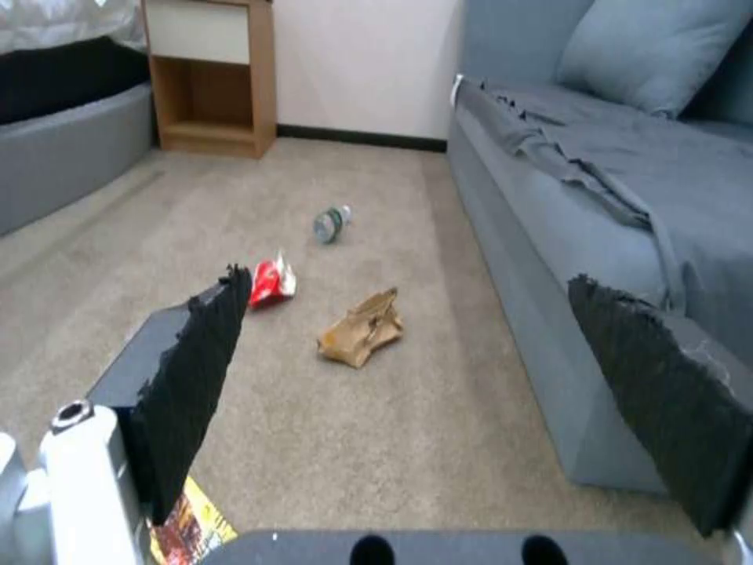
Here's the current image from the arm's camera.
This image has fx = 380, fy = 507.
Query: real length of the tan paper, in m?
Result: Estimated 0.159 m.
Query: camera to the tan paper distance pls
Use m.
Result: The depth is 0.757 m.
